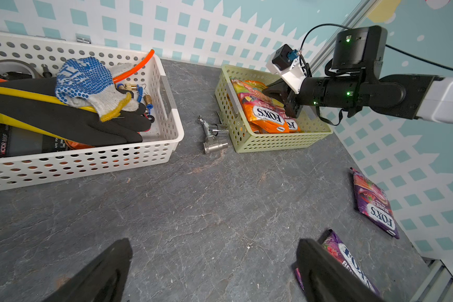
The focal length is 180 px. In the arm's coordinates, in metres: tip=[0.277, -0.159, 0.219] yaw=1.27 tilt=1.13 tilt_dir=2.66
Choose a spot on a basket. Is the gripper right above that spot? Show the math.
Basket: pixel (105, 162)
Where the gripper would land: (161, 273)
Gap right in the picture ≈ -0.108 m
Gap up in the picture ≈ 0.127 m
Picture right, in the arm's axes = (cos(yaw), sin(yaw)) = (cos(1.27), sin(1.27)) = (0.296, 0.955)
Picture up, in the arm's axes = (-sin(yaw), cos(yaw)) = (-0.955, 0.296)
Move = gap right × picture right + gap up × picture up = -0.108 × (0.296, 0.955) + 0.127 × (-0.955, 0.296) = (-0.153, -0.066) m
New position = tip + move = (0.277, -0.159) + (-0.153, -0.066) = (0.124, -0.225) m
Distance to move = √((-0.153)² + (-0.066)²) = 0.167 m
Lined up (within 0.02 m)? 0.167 ≥ 0.02, so no
